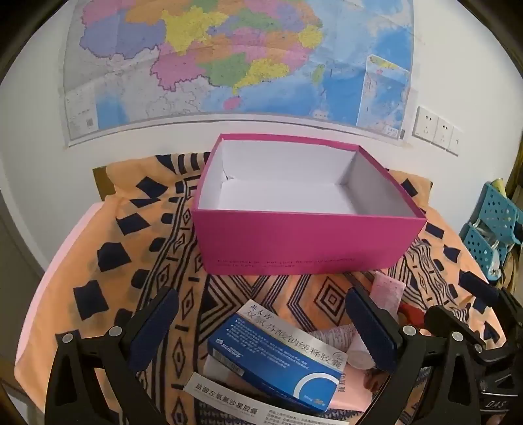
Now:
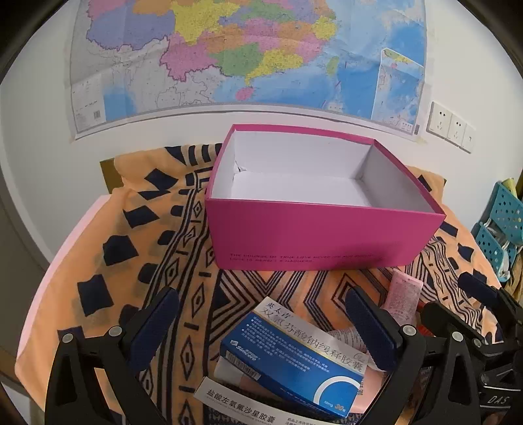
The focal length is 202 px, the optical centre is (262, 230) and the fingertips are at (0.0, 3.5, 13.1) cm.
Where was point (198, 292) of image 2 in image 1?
[187, 296]
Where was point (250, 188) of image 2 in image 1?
[237, 195]
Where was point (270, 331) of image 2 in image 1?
[253, 331]
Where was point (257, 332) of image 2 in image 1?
[241, 332]
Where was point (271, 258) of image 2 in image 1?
[256, 264]
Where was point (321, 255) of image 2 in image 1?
[304, 259]
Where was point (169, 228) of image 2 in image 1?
[159, 235]
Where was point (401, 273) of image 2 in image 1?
[384, 276]
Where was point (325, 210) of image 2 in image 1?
[310, 218]
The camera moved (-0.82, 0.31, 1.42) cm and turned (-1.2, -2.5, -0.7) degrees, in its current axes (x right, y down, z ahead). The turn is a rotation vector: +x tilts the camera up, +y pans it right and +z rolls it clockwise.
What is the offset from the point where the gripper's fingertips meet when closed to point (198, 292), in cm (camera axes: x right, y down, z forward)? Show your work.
Match in image 1: (187, 296)
Lens distortion: small
With the camera's turn undone = (187, 296) rotated by (1.2, 2.5, 0.7) degrees = (197, 290)
Disparity in y = 290 - 292 = -2 px, too small to triangulate
Depth by eye ≈ 21.4 cm
Right of the camera ≈ -7.3 cm
Down from the camera ≈ 7.0 cm
From the fingertips = (right, down, depth) - fingertips = (-7.3, 7.0, 21.4) - (0.0, 3.5, 13.1) = (-7.3, 3.5, 8.3) cm
Between the fingers? no
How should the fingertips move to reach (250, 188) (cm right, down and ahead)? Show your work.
Match in image 1: (237, 195)
Lens distortion: small
With the camera's turn undone = (237, 195) rotated by (1.2, 2.5, 0.7) degrees = (246, 191)
Disparity in x = 246 - 250 = -4 px, too small to triangulate
Depth by eye ≈ 36.3 cm
Right of the camera = (x - centre x) * depth / focal length = (250 - 262) * 36.3 / 202 = -2.2 cm
Down from the camera = (y - centre y) * depth / focal length = (188 - 230) * 36.3 / 202 = -7.5 cm
From the fingertips = (right, down, depth) - fingertips = (-2.2, -7.5, 36.3) - (0.0, 3.5, 13.1) = (-2.2, -11.0, 23.2) cm
Between the fingers? no
